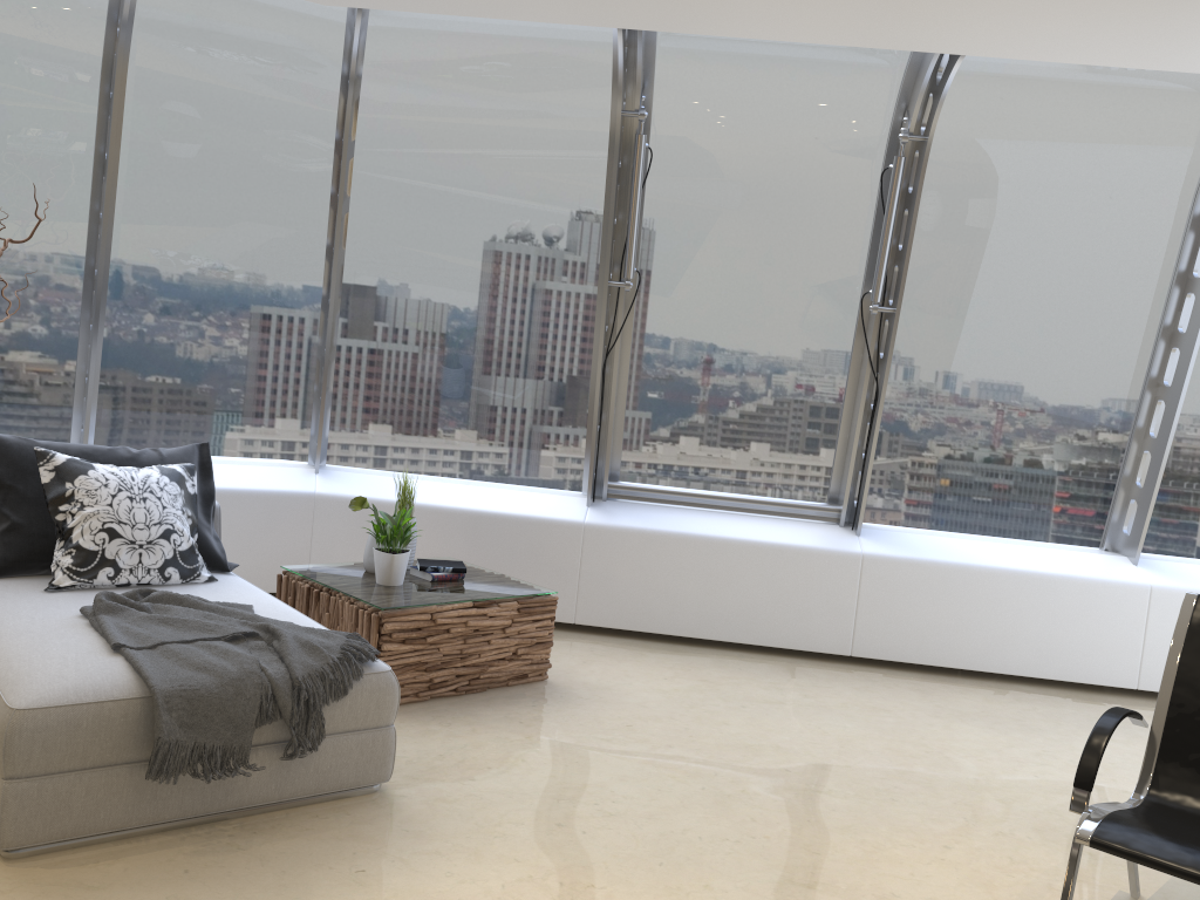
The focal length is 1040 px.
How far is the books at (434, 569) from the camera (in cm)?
492.2
